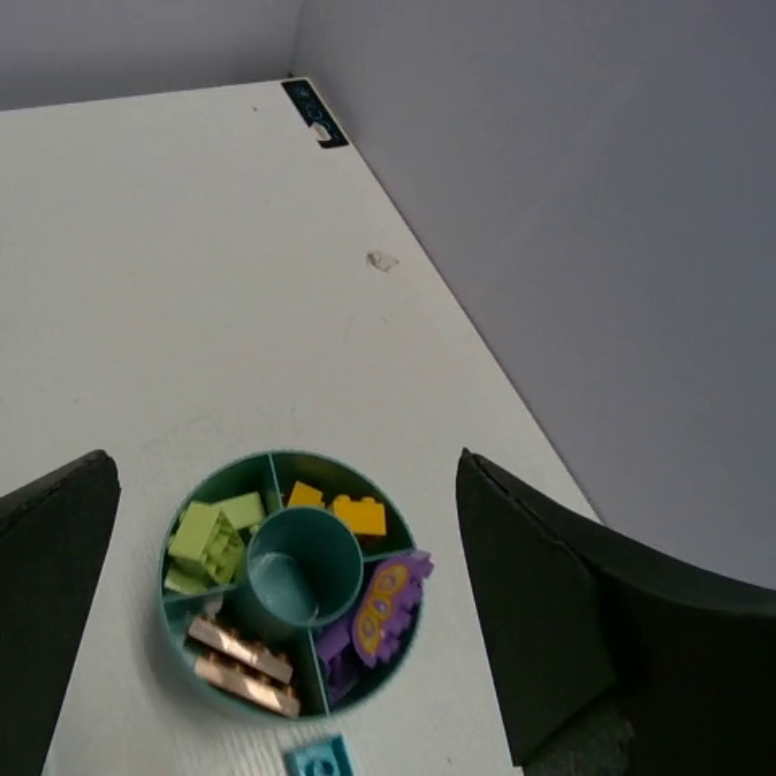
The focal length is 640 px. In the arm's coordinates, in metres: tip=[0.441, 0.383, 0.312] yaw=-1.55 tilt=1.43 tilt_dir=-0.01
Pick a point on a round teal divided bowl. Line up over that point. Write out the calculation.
Round teal divided bowl: pixel (299, 574)
Going straight down, the gripper lands at: (202, 643)
Offset right in the picture ~ 0.060 m
Offset up in the picture ~ 0.051 m
Picture right, in the arm's axes = (cos(yaw), sin(yaw)) = (cos(-1.55), sin(-1.55)) = (0.021, -1.000)
Picture up, in the arm's axes = (-sin(yaw), cos(yaw)) = (1.000, 0.021)
Move = offset right * picture right + offset up * picture up = 0.060 * (0.021, -1.000) + 0.051 * (1.000, 0.021) = (0.052, -0.059) m
Goal = tip + move = (0.441, 0.383) + (0.052, -0.059) = (0.493, 0.324) m
Distance to move = sqrt(0.052**2 + (-0.059)**2) = 0.079 m
Lined up before moving (within 0.02 m)? 0.079 >= 0.02, so no
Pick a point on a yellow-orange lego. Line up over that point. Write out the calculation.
Yellow-orange lego: pixel (364, 516)
Going straight down, the gripper lands at: (202, 643)
Offset right in the picture ~ 0.085 m
Offset up in the picture ~ 0.071 m
Picture right, in the arm's axes = (cos(yaw), sin(yaw)) = (cos(-1.55), sin(-1.55)) = (0.021, -1.000)
Picture up, in the arm's axes = (-sin(yaw), cos(yaw)) = (1.000, 0.021)
Move = offset right * picture right + offset up * picture up = 0.085 * (0.021, -1.000) + 0.071 * (1.000, 0.021) = (0.073, -0.084) m
Goal = tip + move = (0.441, 0.383) + (0.073, -0.084) = (0.514, 0.299) m
Distance to move = sqrt(0.073**2 + (-0.084)**2) = 0.111 m
Lined up before moving (within 0.02 m)? 0.111 >= 0.02, so no
